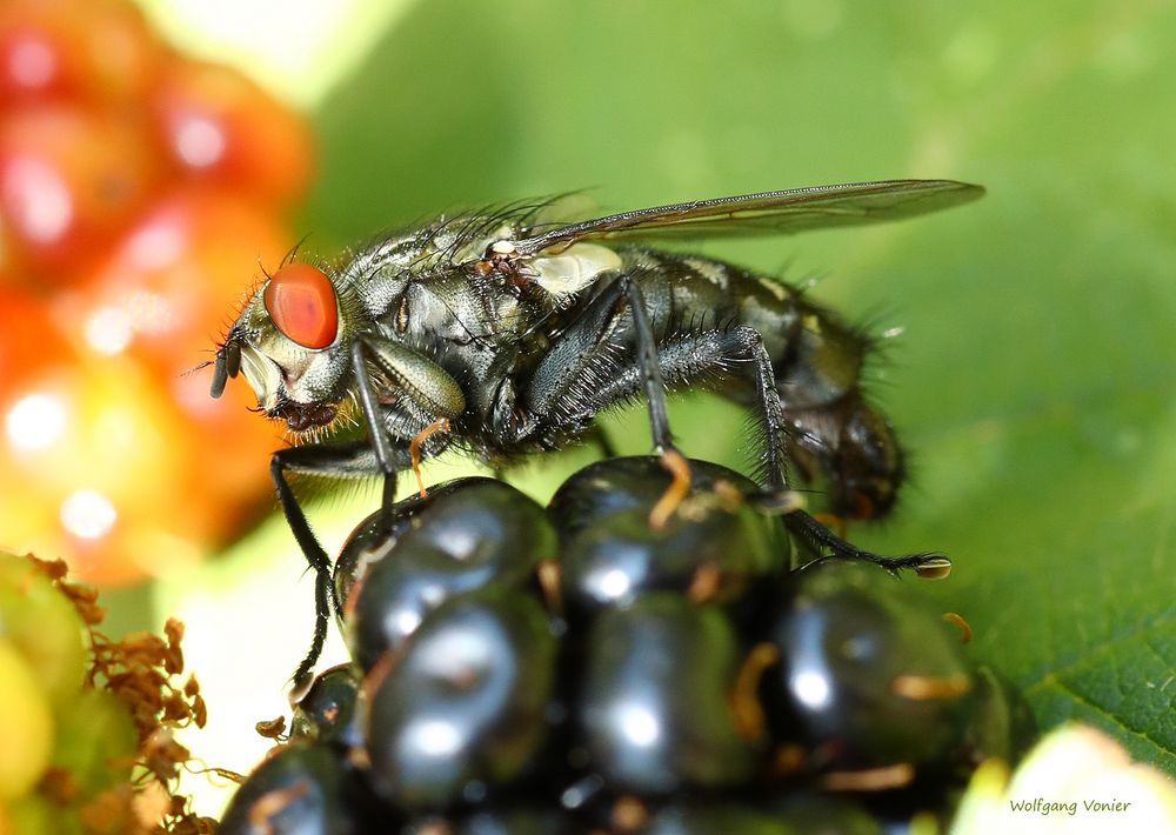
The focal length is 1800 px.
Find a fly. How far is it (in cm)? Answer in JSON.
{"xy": [570, 345], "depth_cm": 3.0}
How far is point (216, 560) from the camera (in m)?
0.037
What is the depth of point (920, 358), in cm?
3.7
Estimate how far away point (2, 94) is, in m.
0.037
